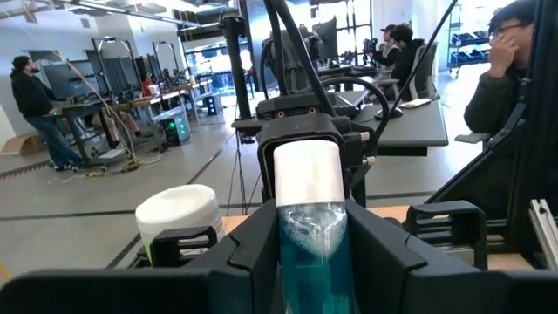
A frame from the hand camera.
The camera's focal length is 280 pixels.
<question>What distance is the white container located at (x=183, y=208) from the robot's fingertips? (Unit: mm) Tell me briefly.</question>
<answer>The separation between the fingertips and the white container located at (x=183, y=208) measures 285 millimeters.</answer>
